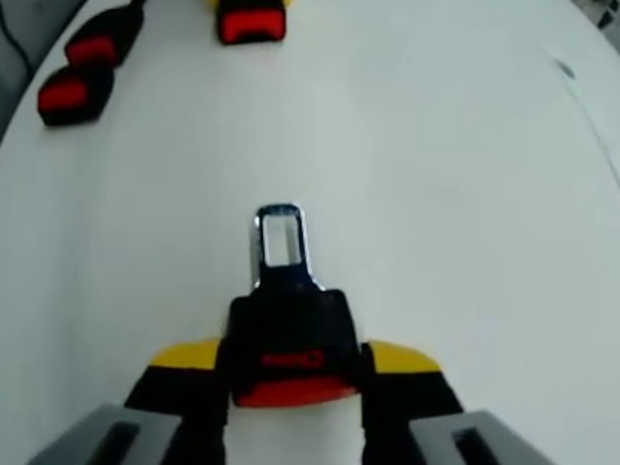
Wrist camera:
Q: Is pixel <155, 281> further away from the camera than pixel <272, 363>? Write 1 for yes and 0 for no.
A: 1
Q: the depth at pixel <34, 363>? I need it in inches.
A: 4.4
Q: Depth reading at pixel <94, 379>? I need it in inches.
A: 4.6
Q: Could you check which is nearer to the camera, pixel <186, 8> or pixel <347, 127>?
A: pixel <347, 127>
